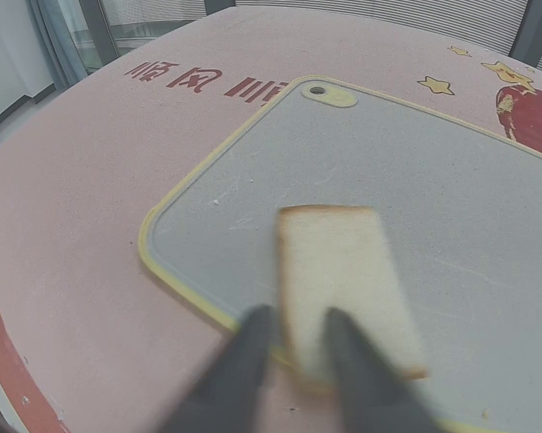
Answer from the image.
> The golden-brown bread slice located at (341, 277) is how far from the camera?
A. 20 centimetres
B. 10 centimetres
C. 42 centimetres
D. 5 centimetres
B
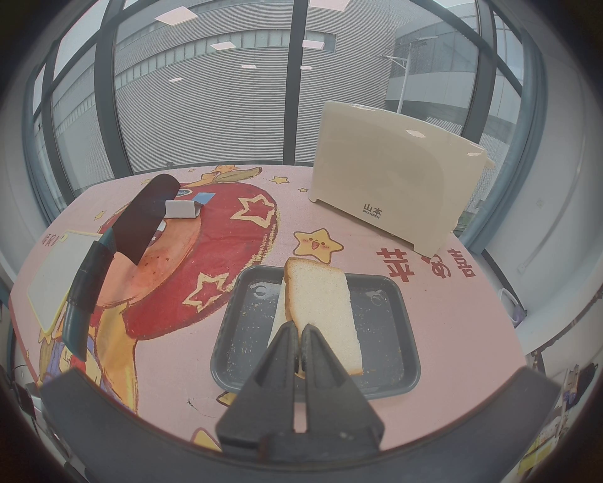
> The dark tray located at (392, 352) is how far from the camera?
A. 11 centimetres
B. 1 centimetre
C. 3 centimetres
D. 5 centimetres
A
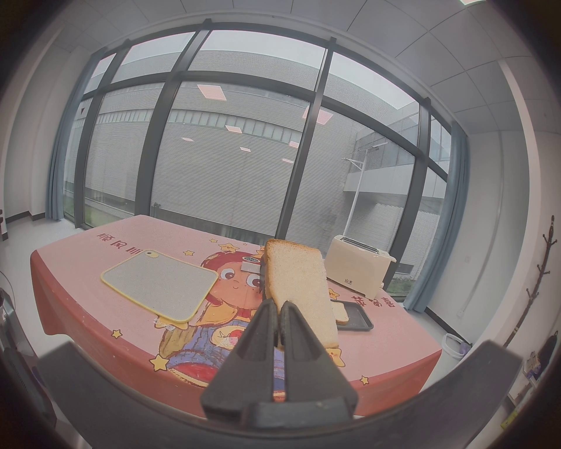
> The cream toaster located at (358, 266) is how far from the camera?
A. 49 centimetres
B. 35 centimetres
A
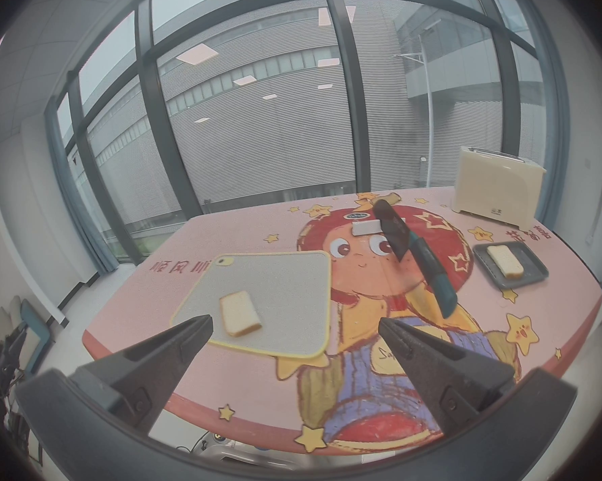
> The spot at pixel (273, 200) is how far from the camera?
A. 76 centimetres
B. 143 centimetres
B
